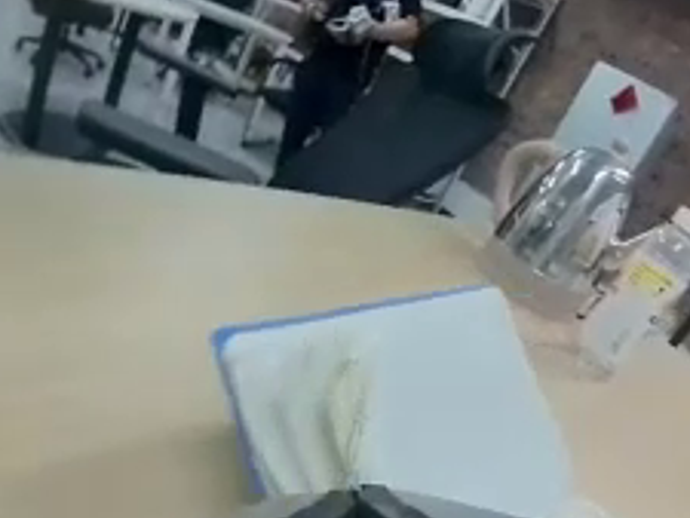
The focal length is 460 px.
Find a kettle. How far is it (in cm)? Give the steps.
Position in the image: (556, 237)
Opposite edges: (498, 225), (621, 225)
Span in pixels = 621 - 498 = 123 px
True span ≈ 15.4 cm
Depth = focal length × true span / span in pixels = 460 × 15.4 / 123 = 57.6 cm
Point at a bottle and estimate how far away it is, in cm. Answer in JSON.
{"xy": [657, 271], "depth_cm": 40.9}
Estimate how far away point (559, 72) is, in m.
3.189
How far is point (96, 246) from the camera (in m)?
0.282
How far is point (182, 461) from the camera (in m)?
0.190
